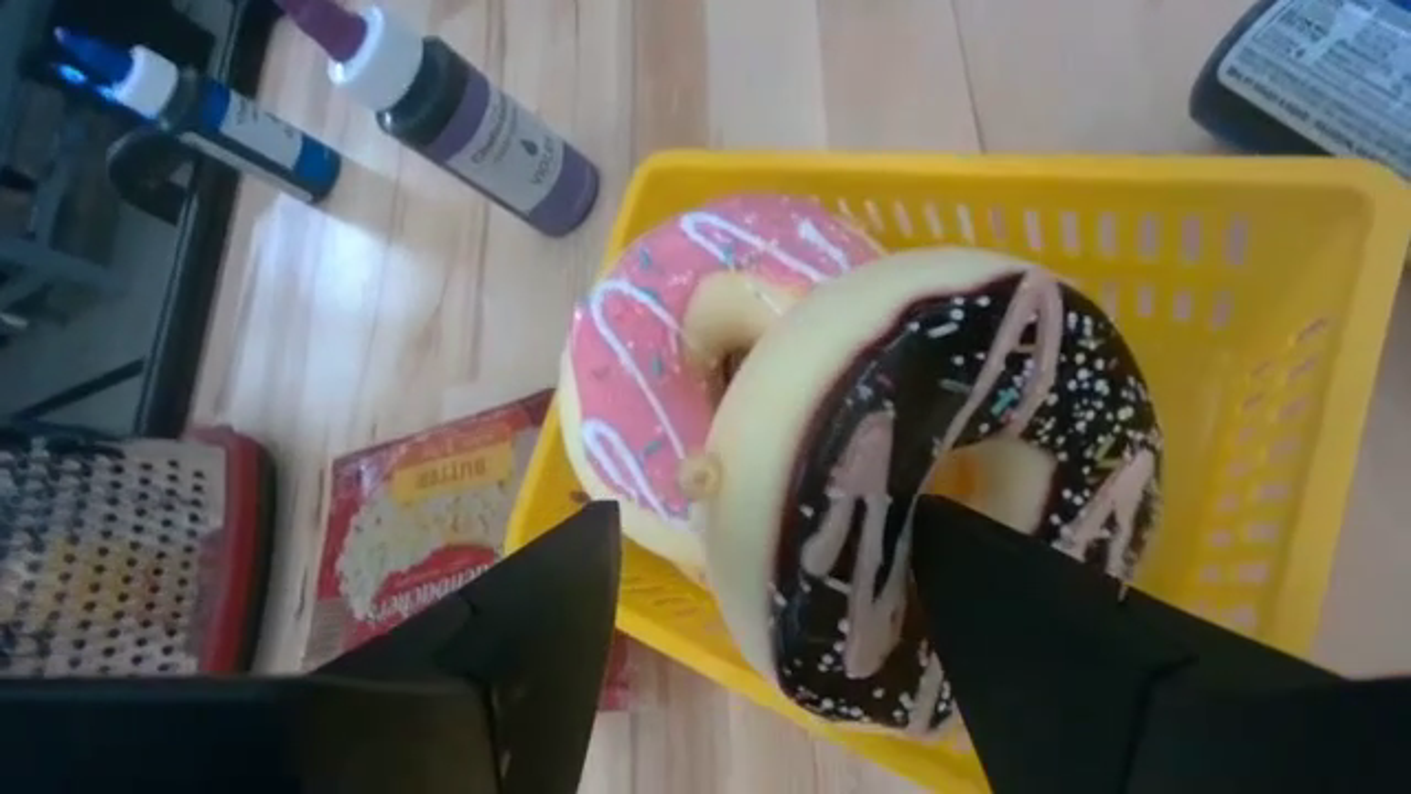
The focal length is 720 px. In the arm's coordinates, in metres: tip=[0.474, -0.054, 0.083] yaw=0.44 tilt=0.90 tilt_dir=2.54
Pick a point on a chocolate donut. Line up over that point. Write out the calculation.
Chocolate donut: at (874, 420)
Going straight down, the gripper lands at: (776, 528)
Offset right in the image ≈ 0.019 m
Offset up in the image ≈ 0.011 m
Image right, in the arm's axes = (cos(yaw), sin(yaw)) = (cos(0.44), sin(0.44)) = (0.905, 0.426)
Image up, in the arm's axes = (-sin(yaw), cos(yaw)) = (-0.426, 0.905)
Move = offset right · image right + offset up · image up = 0.019 · (0.905, 0.426) + 0.011 · (-0.426, 0.905) = (0.013, 0.018) m
Target = tip + move = (0.474, -0.054) + (0.013, 0.018) = (0.487, -0.036) m
Length of the move = √(0.013² + 0.018²) = 0.022 m
Already lined up (within 0.02 m)? 0.022 ≥ 0.02, so no
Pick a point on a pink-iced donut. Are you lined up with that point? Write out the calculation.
Pink-iced donut: at (660, 378)
Going straight down, the gripper lands at: (776, 528)
Offset right in the image ≈ -0.032 m
Offset up in the image ≈ 0.038 m
Image right, in the arm's axes = (cos(yaw), sin(yaw)) = (cos(0.44), sin(0.44)) = (0.905, 0.426)
Image up, in the arm's axes = (-sin(yaw), cos(yaw)) = (-0.426, 0.905)
Move = offset right · image right + offset up · image up = -0.032 · (0.905, 0.426) + 0.038 · (-0.426, 0.905) = (-0.045, 0.021) m
Target = tip + move = (0.474, -0.054) + (-0.045, 0.021) = (0.429, -0.033) m
Length of the move = √((-0.045)² + 0.021²) = 0.050 m
Lined up (within 0.02 m)? 0.050 ≥ 0.02, so no
